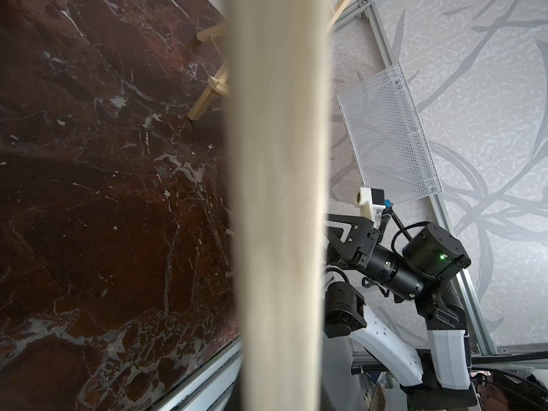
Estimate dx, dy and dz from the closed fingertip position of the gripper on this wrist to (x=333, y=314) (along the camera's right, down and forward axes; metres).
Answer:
(0.114, 0.150, 0.354)

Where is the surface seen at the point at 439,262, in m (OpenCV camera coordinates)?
(0.245, 0.078, 0.332)

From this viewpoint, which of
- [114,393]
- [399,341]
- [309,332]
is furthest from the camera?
[399,341]

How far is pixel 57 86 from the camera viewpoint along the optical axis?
253 millimetres

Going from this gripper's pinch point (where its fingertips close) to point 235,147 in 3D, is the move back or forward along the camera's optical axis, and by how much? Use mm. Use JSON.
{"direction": "back", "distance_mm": 36}

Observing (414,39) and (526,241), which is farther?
(414,39)

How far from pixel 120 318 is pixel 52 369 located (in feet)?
0.185

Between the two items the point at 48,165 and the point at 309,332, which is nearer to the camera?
the point at 309,332

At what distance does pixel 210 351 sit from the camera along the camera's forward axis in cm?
32.0

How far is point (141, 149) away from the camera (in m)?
0.316

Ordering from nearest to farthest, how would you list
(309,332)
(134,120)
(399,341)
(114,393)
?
1. (309,332)
2. (114,393)
3. (134,120)
4. (399,341)

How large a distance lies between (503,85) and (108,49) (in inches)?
34.63

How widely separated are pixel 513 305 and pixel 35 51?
3.317 ft

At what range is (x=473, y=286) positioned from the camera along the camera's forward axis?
2.031 ft

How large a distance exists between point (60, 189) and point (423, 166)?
76.6cm

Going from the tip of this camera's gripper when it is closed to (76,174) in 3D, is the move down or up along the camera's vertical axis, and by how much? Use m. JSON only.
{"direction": "up", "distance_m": 0.080}

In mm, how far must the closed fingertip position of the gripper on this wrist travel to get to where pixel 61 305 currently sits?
224

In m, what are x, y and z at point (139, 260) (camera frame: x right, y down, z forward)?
(-0.156, 0.060, 0.275)

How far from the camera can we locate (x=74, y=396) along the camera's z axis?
20.1cm

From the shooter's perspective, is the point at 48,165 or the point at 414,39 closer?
the point at 48,165

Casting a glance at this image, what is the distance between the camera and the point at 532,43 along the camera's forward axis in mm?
557

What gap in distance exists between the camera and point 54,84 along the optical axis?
25.2 centimetres

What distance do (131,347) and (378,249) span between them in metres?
0.351

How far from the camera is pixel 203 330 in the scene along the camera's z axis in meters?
0.321

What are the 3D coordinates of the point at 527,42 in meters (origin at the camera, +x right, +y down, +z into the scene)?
(0.648, -0.390, 0.562)

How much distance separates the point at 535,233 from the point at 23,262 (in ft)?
3.082

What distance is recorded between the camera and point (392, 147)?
2.322 ft
